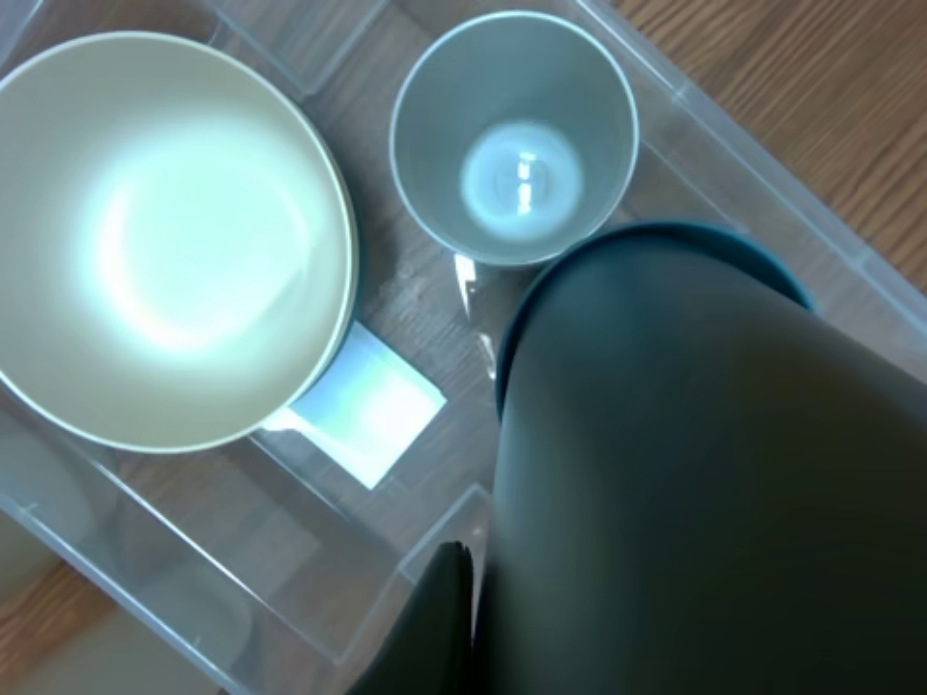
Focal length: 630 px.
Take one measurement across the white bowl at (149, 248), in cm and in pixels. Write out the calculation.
Actual size ≈ 16.6 cm
Opposite edges: (19, 66), (273, 412)
Size in the image = √((273 - 19)² + (412 - 66)²) = 429 px
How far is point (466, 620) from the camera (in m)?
0.073
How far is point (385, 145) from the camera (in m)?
0.334
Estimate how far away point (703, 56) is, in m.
0.321
